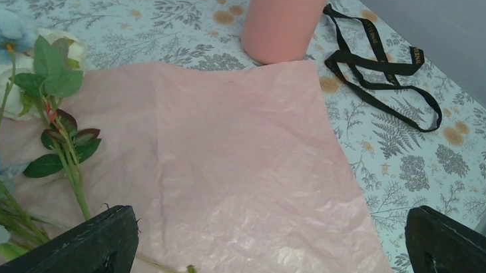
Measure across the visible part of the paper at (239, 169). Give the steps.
True size: about 35.0 cm
Edge pixels: (84, 170), (350, 169)
Size in the image = sqrt((350 - 84)^2 + (170 - 169)^2) = 266 px
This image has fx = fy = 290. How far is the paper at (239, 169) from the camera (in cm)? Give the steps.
Distance from the camera = focal length * true size / size in the image = 290 * 35.0 / 266 = 38.2 cm
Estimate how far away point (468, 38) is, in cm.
63.9
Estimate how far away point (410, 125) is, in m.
0.511
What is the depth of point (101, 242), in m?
0.077
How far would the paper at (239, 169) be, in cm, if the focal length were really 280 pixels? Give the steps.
Distance from the camera = focal length * true size / size in the image = 280 * 35.0 / 266 = 36.8 cm
